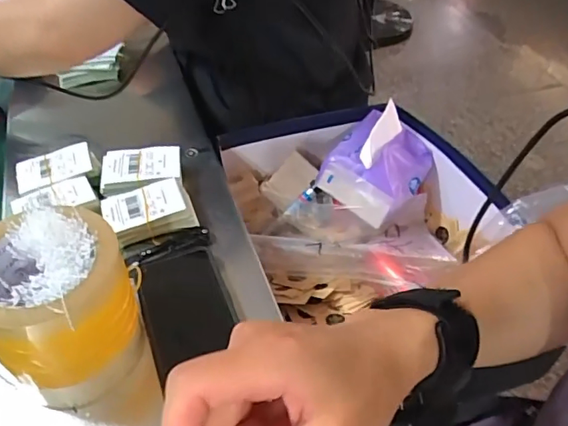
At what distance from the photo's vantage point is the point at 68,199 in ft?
1.610

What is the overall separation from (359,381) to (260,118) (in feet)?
1.875

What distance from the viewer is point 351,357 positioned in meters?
0.222

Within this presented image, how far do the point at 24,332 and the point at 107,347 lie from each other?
0.062 metres

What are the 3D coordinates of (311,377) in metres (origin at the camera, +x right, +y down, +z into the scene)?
(0.011, 0.067, 0.206)

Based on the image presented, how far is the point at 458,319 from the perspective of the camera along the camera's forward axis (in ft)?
0.885

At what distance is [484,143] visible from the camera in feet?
6.046

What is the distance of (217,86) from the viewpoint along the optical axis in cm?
70.2

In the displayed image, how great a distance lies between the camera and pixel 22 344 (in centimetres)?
31.1

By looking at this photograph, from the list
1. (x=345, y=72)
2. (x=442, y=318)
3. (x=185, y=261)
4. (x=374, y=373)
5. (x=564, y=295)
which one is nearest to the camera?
(x=374, y=373)

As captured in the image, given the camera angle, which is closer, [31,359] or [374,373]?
[374,373]

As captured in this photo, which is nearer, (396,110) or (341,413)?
(341,413)

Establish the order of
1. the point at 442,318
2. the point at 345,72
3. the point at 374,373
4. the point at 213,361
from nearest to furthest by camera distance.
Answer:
the point at 213,361
the point at 374,373
the point at 442,318
the point at 345,72

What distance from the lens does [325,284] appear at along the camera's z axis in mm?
585

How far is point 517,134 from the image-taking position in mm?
1967

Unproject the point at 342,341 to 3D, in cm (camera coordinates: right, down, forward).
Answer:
(2.6, 5.7, 22.7)

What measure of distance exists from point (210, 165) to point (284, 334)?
39.5cm

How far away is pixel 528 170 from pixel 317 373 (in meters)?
1.642

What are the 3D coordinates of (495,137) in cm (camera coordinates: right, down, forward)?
(73.7, -26.3, 185.4)

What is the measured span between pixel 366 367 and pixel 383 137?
44.2cm

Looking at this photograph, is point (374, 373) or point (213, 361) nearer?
point (213, 361)

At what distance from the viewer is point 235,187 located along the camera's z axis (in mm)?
663

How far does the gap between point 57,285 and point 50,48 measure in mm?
323
